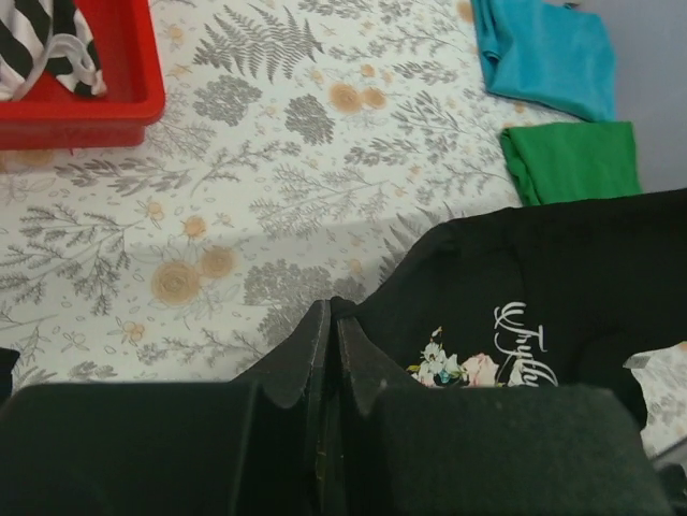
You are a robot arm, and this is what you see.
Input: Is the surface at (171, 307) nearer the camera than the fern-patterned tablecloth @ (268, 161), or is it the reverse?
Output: The surface at (171, 307).
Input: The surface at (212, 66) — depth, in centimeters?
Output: Around 43.6 cm.
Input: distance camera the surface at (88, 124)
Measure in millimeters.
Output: Around 304 mm.
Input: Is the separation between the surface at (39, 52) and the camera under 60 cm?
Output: Yes.
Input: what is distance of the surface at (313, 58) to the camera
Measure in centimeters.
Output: Around 49.1 cm.
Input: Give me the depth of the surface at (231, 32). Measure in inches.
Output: Around 17.9 in.
